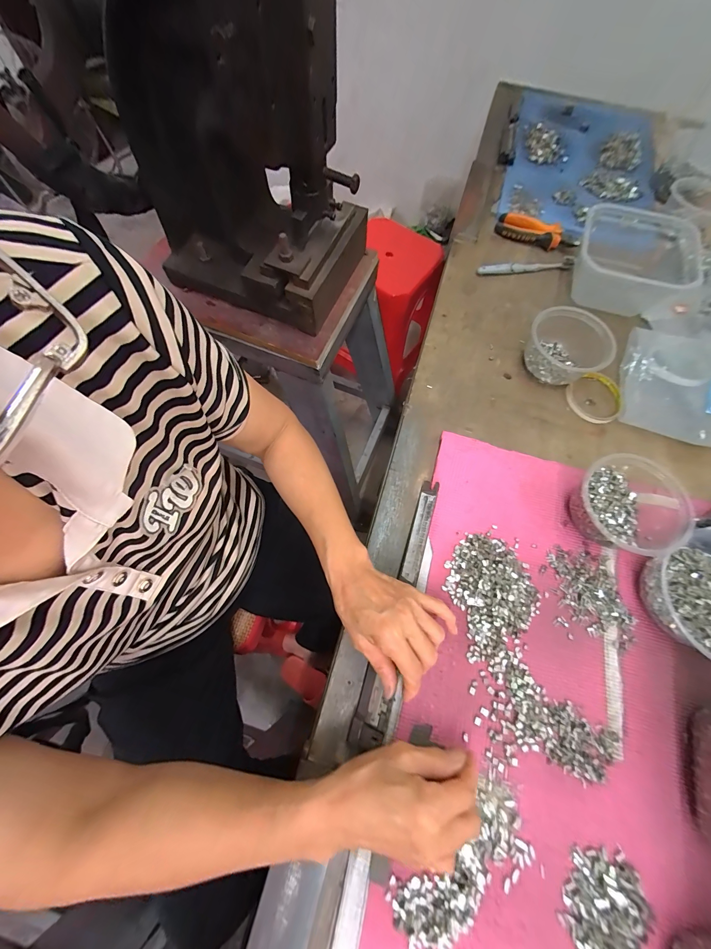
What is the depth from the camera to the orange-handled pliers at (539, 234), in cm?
58.6
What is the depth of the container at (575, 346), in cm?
47.1
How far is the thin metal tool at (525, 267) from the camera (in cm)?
56.6
